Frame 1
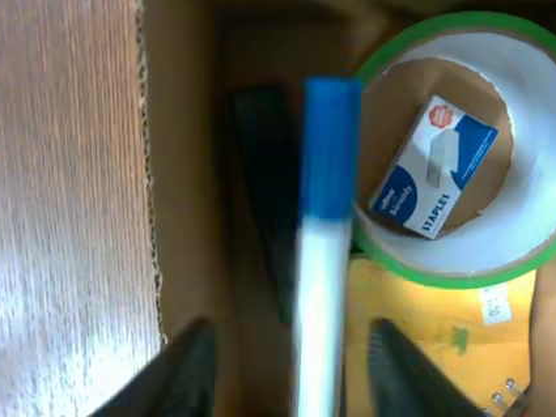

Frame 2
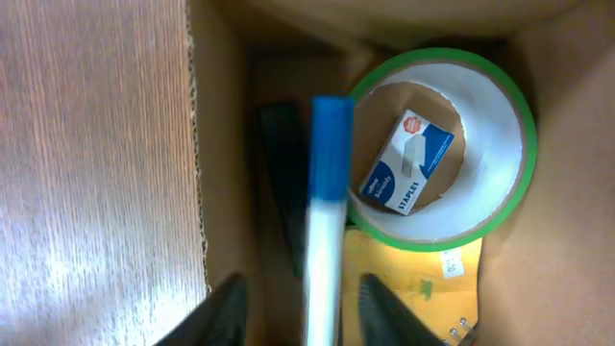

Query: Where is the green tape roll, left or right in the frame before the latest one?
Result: Right
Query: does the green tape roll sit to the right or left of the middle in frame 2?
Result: Right
